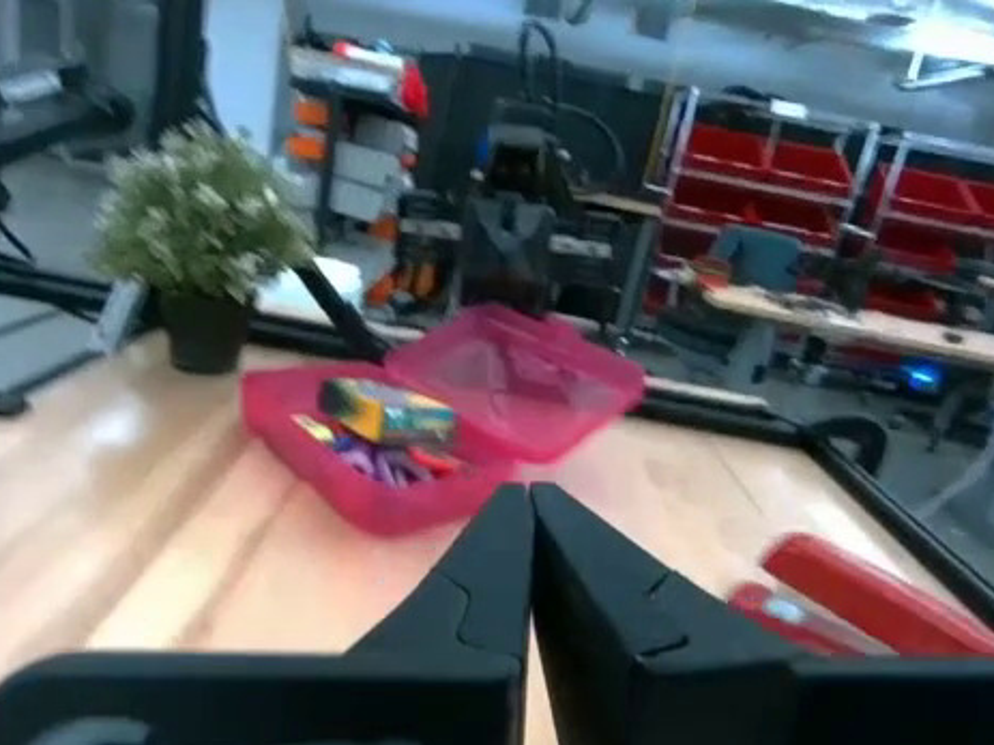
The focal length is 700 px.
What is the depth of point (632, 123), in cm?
397.8
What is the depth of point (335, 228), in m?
2.79
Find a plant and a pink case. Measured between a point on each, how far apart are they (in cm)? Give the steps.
Plant: pixel (202, 228), depth ≈ 56.5 cm
Pink case: pixel (535, 387), depth ≈ 61.4 cm
Gap across the image ≈ 30.5 cm
Depth gap = 61.4 − 56.5 = 4.9 cm
Total distance = √(gap across the image² + depth gap²) = √(30.5² + 4.9²) = 30.9 cm
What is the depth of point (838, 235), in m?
3.77
